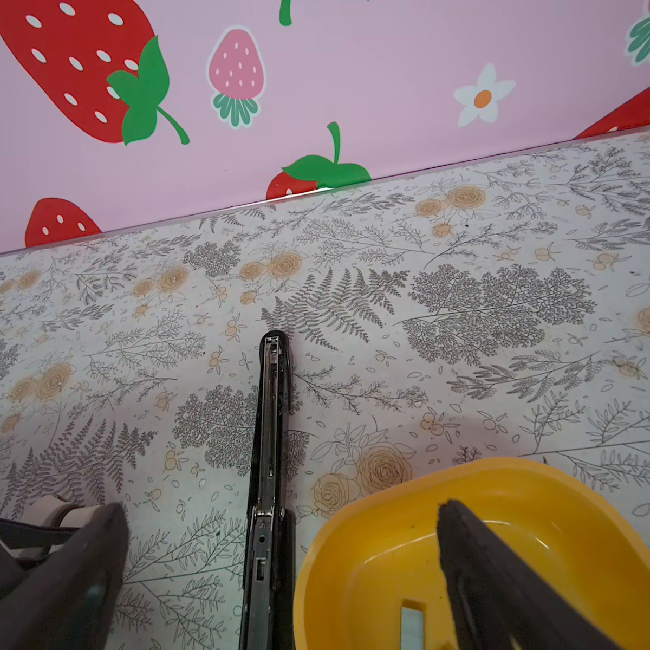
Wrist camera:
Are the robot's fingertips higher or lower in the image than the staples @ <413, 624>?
higher
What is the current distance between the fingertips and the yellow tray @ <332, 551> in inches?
5.3
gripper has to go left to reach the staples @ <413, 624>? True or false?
false
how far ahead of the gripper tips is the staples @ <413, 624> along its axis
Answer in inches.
1.9
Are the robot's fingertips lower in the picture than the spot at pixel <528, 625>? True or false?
false
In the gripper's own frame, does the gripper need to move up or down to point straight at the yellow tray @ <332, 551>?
down
